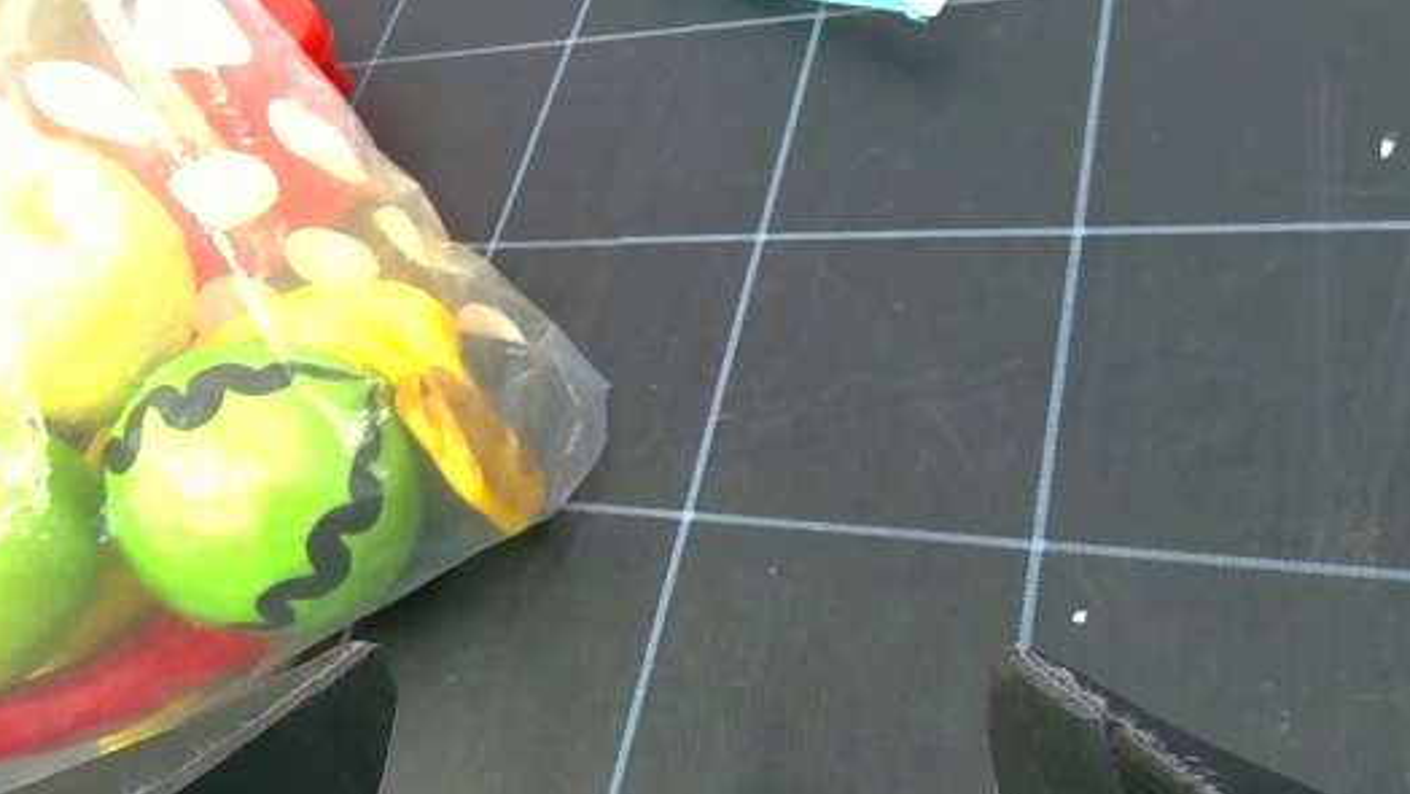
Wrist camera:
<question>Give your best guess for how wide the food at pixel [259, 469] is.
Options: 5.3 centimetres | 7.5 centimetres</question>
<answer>7.5 centimetres</answer>
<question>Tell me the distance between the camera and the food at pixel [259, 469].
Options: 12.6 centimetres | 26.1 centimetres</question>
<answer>26.1 centimetres</answer>
